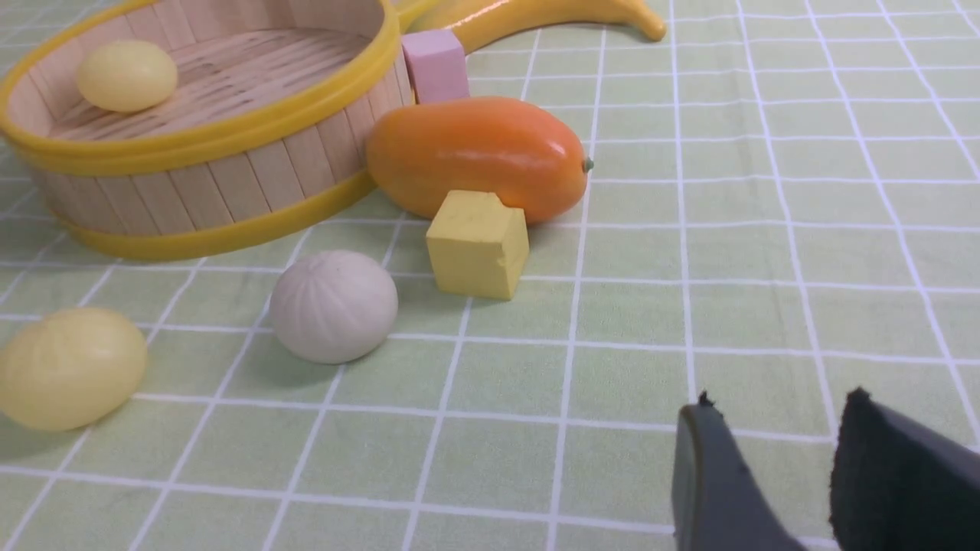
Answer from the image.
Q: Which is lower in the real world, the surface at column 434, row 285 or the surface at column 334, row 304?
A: surface at column 434, row 285
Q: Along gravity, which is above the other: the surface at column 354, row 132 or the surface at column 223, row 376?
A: surface at column 354, row 132
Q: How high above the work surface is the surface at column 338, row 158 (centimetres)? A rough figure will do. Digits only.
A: 3
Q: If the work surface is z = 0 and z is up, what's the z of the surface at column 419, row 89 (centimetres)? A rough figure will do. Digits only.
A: 2
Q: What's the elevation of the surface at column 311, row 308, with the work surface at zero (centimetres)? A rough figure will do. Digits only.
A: 3
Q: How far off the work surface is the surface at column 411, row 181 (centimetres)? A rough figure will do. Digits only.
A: 3
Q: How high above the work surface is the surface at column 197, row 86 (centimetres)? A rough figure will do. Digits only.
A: 3
